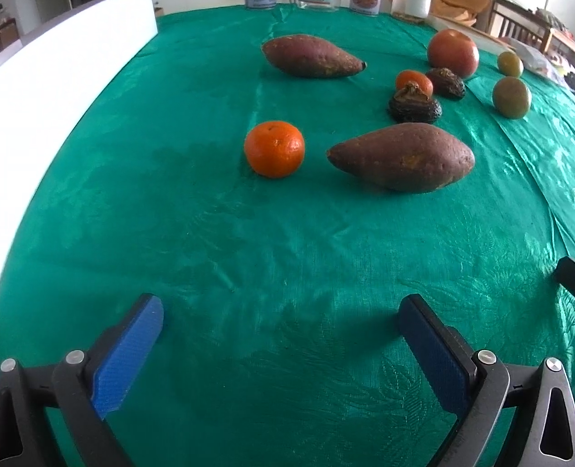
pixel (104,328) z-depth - 10.4 cm.
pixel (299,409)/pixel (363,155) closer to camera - Pixel (299,409).
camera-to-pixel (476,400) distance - 5.0 cm.
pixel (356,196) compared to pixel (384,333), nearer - Pixel (384,333).
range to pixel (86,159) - 16.7 cm.
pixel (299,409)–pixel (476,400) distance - 6.5 cm.
